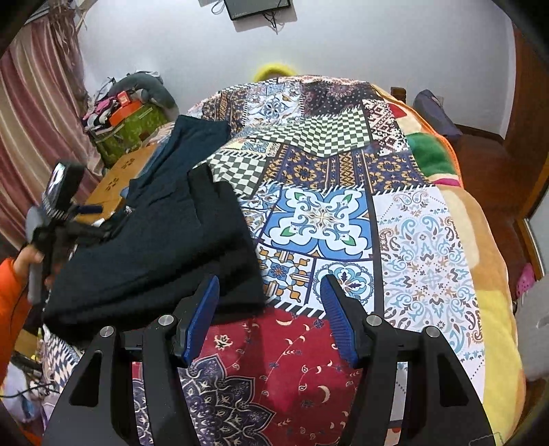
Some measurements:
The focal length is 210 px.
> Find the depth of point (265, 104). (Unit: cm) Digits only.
62.4
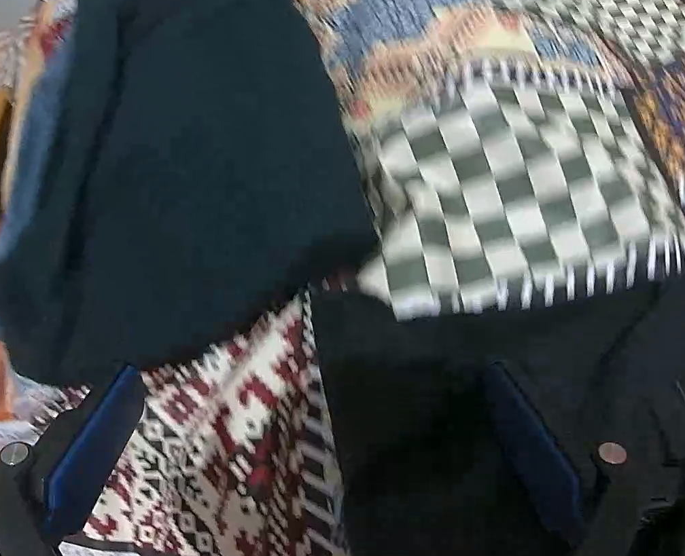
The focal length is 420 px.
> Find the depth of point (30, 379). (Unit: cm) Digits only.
20.1
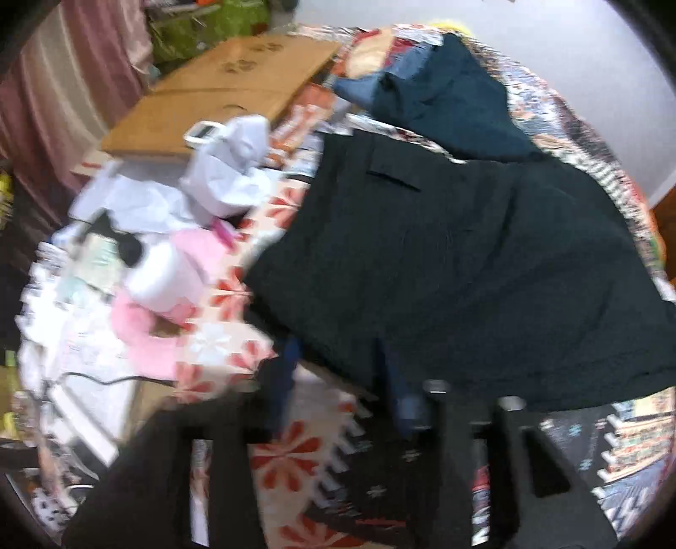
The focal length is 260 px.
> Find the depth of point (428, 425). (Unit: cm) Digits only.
6.4
